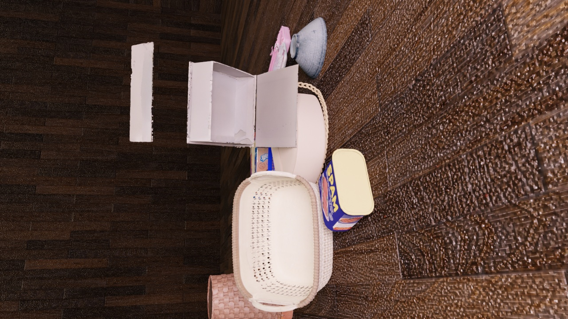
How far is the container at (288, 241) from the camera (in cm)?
78.0
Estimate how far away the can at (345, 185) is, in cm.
68.4
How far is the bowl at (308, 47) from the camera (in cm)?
92.6
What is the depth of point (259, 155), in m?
1.29
